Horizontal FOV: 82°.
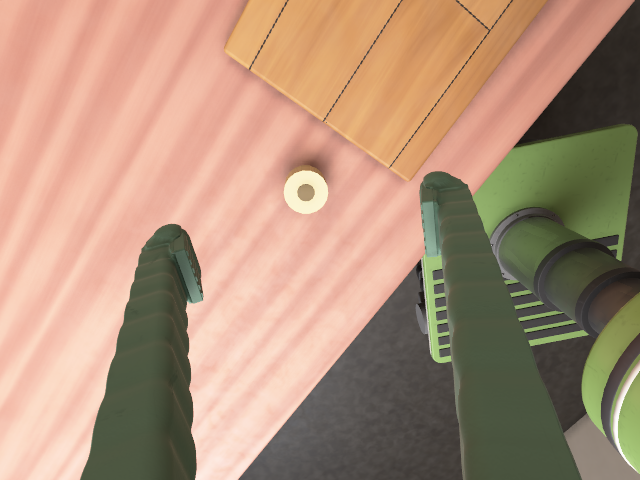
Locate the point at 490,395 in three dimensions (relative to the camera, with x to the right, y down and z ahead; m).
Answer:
(0.035, 0.032, 0.076)

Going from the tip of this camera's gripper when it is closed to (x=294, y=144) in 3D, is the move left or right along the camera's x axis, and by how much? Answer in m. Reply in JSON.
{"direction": "left", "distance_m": 0.033}

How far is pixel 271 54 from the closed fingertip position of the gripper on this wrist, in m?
0.399

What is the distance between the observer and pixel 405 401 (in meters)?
1.792

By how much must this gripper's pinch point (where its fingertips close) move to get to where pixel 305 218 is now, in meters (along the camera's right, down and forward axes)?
(-0.017, -0.030, 0.410)

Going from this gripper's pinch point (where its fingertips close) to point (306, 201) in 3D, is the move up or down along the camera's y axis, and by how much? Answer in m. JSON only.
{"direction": "up", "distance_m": 0.053}

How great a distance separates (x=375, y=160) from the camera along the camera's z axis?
2.012ft

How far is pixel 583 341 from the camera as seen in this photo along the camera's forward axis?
1717 mm

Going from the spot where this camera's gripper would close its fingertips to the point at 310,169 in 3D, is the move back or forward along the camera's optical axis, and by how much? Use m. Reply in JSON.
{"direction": "forward", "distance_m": 0.344}

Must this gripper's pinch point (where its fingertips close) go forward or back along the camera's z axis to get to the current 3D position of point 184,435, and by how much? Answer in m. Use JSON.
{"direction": "back", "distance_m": 0.135}

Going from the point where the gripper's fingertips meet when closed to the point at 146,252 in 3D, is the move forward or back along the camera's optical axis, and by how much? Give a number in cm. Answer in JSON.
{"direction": "back", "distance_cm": 3.1}

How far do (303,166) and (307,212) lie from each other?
76 mm

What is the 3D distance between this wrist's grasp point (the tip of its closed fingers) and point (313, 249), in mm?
433

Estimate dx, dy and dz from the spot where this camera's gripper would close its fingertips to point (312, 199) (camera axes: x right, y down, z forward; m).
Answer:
(-0.004, -0.056, 0.351)

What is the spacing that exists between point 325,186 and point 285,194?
2.51 inches

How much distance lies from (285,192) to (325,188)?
2.48 inches

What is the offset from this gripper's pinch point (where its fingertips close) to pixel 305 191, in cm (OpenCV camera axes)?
(-1.5, -6.8, 34.3)

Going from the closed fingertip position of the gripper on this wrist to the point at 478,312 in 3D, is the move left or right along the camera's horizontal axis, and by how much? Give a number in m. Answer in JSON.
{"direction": "right", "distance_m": 0.052}

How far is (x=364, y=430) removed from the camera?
1.847 m

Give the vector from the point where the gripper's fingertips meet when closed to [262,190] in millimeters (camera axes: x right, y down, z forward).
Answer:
(-89, -76, 388)
